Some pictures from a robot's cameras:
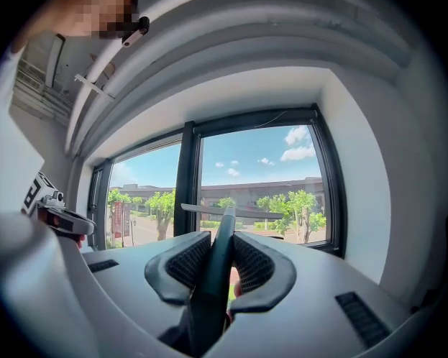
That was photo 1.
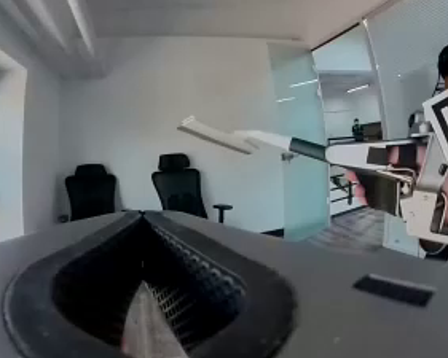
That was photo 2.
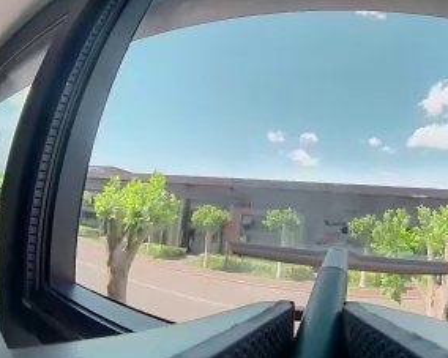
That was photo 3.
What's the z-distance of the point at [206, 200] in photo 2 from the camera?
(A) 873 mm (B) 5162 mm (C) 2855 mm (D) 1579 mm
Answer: C
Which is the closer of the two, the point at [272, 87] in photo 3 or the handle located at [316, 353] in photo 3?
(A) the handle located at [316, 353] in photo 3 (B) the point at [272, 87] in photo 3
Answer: A
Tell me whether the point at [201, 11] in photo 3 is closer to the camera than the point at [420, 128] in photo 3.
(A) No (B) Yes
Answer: A
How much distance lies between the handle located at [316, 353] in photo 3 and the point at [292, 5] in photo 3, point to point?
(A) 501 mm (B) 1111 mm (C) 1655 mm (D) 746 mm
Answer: A
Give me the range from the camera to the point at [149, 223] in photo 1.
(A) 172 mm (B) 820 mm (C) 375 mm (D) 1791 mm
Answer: B
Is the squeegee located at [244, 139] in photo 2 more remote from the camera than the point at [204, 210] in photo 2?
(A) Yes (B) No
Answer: B
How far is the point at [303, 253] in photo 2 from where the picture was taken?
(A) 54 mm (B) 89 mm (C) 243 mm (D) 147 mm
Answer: B
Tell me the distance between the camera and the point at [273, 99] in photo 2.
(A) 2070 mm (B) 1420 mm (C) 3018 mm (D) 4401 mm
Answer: C
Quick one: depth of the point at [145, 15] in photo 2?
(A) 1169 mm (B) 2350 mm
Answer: B
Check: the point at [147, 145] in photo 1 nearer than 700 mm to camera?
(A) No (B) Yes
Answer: A
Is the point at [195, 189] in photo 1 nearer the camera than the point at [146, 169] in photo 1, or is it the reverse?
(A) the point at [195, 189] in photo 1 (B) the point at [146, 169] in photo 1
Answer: A
